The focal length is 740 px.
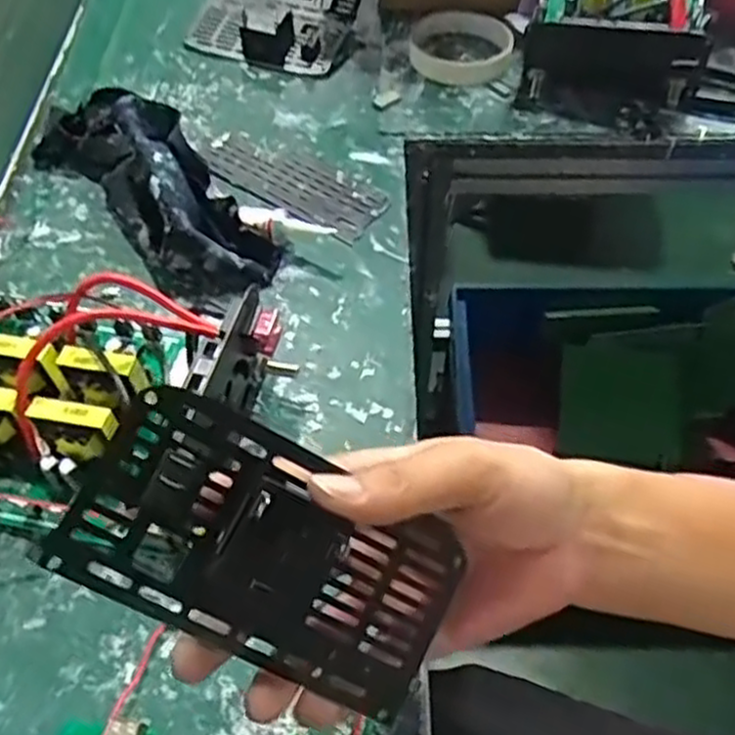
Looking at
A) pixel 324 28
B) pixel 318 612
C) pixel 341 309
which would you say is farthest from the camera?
pixel 324 28

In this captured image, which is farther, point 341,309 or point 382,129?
point 382,129

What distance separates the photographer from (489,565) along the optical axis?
27.9cm

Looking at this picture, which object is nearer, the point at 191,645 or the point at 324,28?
the point at 191,645

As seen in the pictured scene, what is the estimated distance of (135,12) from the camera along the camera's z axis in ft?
2.153

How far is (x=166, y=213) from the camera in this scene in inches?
17.40

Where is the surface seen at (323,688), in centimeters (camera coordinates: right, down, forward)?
(-1.5, 11.1, 25.7)

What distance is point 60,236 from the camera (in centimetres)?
49.3

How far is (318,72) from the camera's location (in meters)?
0.615

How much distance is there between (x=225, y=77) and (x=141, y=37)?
0.098 m

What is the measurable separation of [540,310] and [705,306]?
0.239 metres

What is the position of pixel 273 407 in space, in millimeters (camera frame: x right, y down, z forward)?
(-54, 22, 420)

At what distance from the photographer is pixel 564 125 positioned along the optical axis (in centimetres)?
56.7

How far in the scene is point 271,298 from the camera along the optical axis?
1.532 ft

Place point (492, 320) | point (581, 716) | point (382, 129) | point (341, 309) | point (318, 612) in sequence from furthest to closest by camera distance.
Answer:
1. point (492, 320)
2. point (382, 129)
3. point (581, 716)
4. point (341, 309)
5. point (318, 612)

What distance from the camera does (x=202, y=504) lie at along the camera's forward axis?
0.274 m

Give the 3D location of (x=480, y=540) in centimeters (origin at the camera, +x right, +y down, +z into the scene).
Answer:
(4.2, 6.4, 27.5)

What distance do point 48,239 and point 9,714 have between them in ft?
0.967

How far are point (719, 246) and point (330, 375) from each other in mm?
1279

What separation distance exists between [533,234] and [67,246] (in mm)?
1111

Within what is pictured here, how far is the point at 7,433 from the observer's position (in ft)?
1.249

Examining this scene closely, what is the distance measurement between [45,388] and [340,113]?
319 millimetres

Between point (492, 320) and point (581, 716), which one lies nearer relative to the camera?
point (581, 716)
